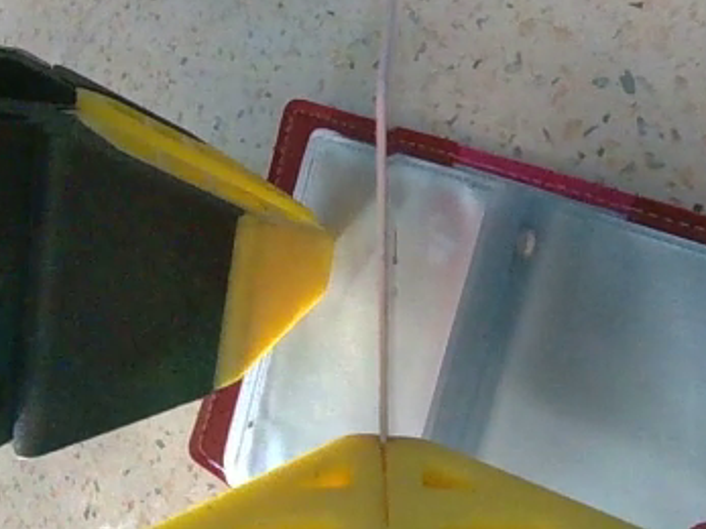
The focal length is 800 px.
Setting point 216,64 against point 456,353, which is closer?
point 456,353

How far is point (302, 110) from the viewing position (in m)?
0.21

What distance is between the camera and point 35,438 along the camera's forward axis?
0.474 ft

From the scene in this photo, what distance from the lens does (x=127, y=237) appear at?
0.14m

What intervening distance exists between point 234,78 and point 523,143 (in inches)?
4.04

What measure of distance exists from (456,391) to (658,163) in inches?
2.43

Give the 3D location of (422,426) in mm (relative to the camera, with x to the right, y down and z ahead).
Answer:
(15, 34, 173)

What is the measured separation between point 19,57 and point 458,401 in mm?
115

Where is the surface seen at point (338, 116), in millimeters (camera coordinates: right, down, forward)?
(-4, -38, 204)

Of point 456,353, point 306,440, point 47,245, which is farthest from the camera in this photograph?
point 306,440

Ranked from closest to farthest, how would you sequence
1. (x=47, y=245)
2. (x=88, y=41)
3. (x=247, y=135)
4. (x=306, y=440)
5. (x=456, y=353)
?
(x=47, y=245) < (x=456, y=353) < (x=306, y=440) < (x=247, y=135) < (x=88, y=41)

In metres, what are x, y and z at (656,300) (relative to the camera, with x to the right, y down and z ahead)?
(0.055, 0.006, 0.143)

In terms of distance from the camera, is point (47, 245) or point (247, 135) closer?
point (47, 245)

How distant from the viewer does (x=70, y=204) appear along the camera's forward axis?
0.434ft

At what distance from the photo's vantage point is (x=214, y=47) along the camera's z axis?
0.800 ft

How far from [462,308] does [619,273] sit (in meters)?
0.03

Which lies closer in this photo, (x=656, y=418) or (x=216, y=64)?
(x=656, y=418)

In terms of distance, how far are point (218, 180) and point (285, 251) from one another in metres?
0.02

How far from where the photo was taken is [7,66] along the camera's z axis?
0.16 metres

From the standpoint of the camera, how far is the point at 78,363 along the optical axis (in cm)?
14.2

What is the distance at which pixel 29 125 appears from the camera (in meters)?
0.13

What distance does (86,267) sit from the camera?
137 mm
